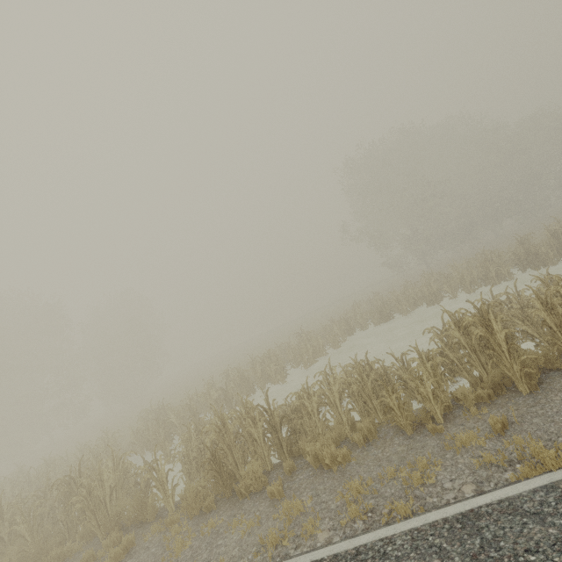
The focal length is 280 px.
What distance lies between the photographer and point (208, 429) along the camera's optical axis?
7422mm

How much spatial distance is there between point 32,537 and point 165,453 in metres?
4.23

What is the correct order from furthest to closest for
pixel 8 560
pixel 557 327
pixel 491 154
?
pixel 491 154
pixel 8 560
pixel 557 327

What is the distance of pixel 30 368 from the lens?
29766mm

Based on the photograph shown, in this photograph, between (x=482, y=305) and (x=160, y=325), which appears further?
(x=160, y=325)

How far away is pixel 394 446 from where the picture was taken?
231 inches

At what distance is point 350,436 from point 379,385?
229 centimetres

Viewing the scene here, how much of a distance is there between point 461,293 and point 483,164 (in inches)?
882

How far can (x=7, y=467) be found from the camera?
30562 millimetres

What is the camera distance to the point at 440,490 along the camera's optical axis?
171 inches

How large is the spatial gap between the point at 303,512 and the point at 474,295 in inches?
632

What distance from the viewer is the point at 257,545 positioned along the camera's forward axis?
194 inches

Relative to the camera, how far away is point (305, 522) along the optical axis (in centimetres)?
497

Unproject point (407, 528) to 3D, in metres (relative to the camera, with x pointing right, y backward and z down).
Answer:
(1.73, -3.83, 3.37)

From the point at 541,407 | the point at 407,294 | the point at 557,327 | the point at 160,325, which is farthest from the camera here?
the point at 160,325

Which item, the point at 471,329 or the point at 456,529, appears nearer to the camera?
the point at 456,529

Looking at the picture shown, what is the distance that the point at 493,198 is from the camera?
3145cm

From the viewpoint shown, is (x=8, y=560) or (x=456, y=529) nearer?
(x=456, y=529)

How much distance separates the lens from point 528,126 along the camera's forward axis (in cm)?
3222
